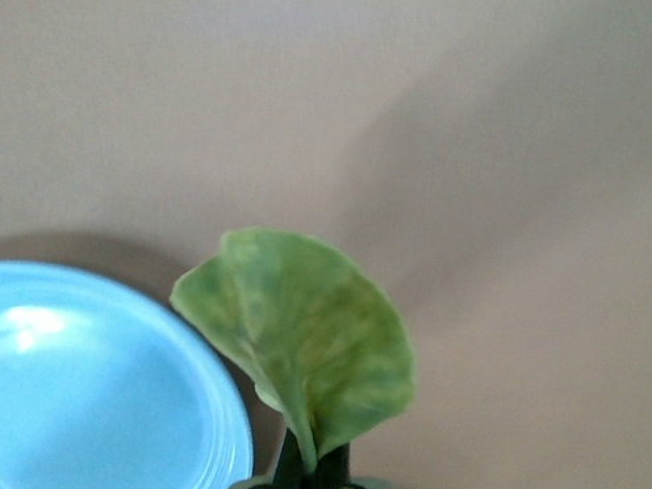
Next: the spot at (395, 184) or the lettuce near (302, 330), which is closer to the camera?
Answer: The lettuce near (302, 330).
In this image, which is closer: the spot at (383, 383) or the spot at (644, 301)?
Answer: The spot at (383, 383).
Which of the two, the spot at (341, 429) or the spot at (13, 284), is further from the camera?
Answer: The spot at (13, 284).
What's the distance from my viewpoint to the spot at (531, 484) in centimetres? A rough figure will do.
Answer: 30 cm.
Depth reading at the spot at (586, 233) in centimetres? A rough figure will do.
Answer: 25 cm.
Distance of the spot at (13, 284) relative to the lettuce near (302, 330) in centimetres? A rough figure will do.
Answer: 14 cm.
